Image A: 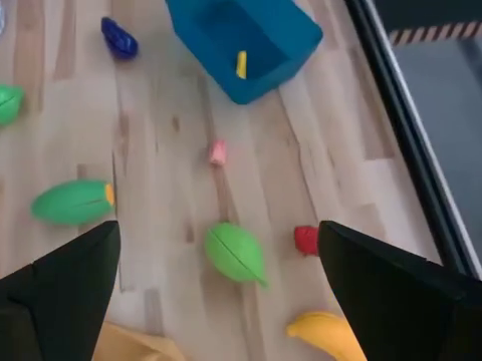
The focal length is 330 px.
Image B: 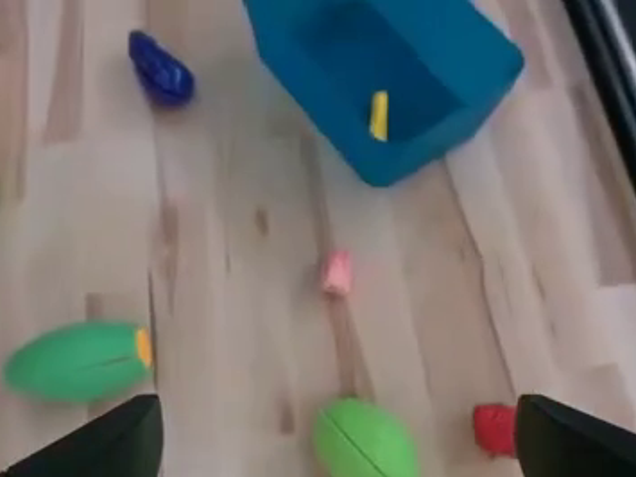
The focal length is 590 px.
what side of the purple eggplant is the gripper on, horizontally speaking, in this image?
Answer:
right
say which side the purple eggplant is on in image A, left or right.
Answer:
left
